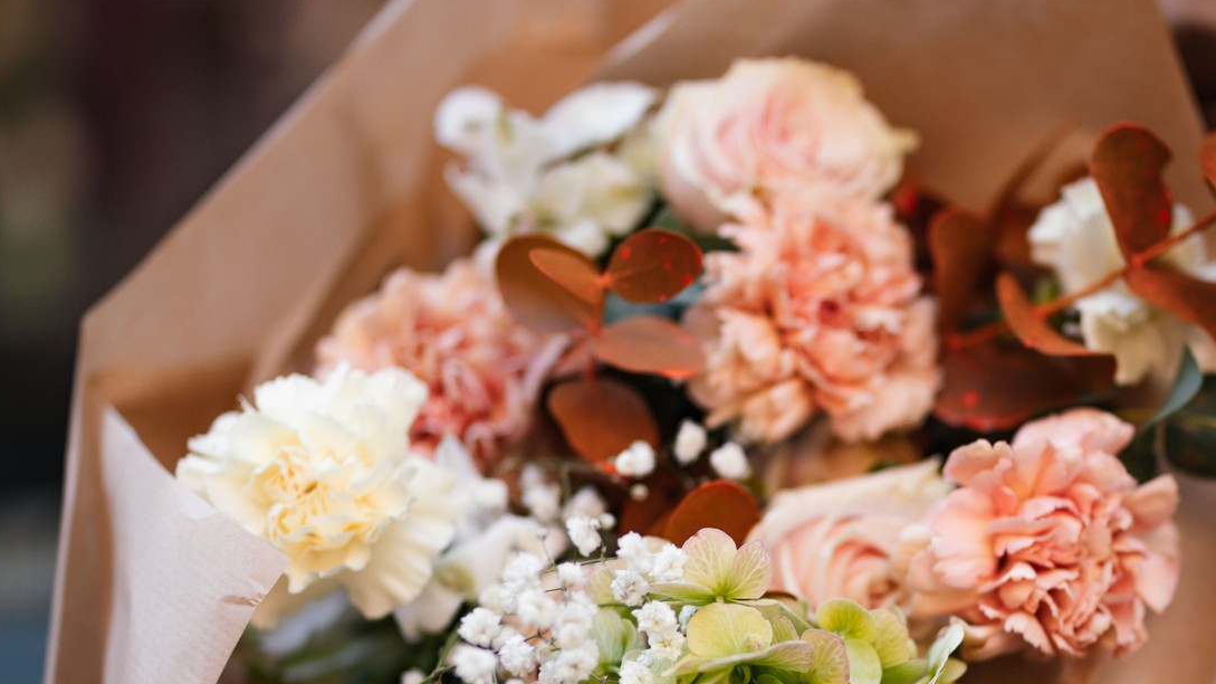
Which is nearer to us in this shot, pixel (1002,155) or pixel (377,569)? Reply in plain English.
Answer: Weighing pixel (1002,155) against pixel (377,569) for camera distance, the nearer is pixel (377,569).
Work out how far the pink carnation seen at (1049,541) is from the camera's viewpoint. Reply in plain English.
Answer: Relative to the camera, the pink carnation seen at (1049,541) sits at a depth of 451 mm.
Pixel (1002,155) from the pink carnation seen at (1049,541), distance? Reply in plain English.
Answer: The direct distance between pixel (1002,155) and the pink carnation seen at (1049,541) works out to 154 mm.
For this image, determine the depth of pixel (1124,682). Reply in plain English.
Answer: Pixel (1124,682) lies at roughly 503 mm from the camera.
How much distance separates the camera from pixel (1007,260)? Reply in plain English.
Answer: Measured from the camera, pixel (1007,260) is 542 mm away.
